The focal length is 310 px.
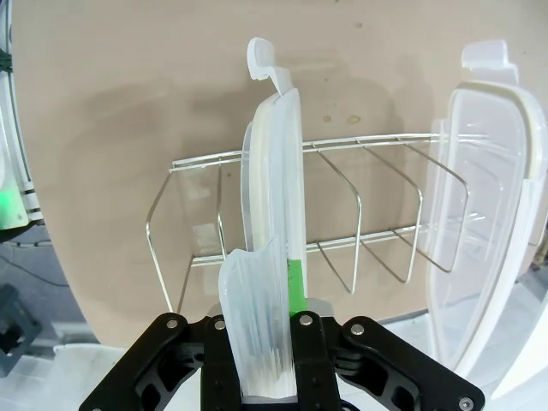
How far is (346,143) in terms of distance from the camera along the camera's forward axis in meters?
0.25

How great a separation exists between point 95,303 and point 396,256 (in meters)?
0.32

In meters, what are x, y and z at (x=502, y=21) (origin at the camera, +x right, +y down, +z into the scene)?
(0.234, -0.194, 0.212)

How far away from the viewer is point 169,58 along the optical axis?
204 millimetres

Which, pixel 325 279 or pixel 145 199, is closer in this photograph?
pixel 145 199

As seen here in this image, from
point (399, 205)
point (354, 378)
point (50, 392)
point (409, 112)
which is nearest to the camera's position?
point (354, 378)

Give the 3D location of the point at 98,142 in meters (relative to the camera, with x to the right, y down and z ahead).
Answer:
(-0.141, -0.056, 0.220)

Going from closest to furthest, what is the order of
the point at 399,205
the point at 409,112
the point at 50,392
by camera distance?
1. the point at 409,112
2. the point at 399,205
3. the point at 50,392

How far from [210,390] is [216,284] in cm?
21.4

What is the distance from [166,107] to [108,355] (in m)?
1.47

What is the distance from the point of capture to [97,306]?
28.0cm

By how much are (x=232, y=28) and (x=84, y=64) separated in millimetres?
120

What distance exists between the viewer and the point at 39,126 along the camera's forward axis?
20.5cm

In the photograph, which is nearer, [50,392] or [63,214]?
[63,214]

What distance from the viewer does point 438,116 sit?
9.77 inches

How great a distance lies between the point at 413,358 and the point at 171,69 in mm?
229

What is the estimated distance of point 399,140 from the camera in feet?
0.83

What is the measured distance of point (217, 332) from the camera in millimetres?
99

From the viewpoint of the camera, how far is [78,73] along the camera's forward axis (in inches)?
7.67

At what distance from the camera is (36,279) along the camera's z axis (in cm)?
120.3

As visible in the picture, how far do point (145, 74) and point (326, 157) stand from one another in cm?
15.8

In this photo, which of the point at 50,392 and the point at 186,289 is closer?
the point at 186,289

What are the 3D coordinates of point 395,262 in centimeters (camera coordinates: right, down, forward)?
(12.5, 5.2, 30.3)
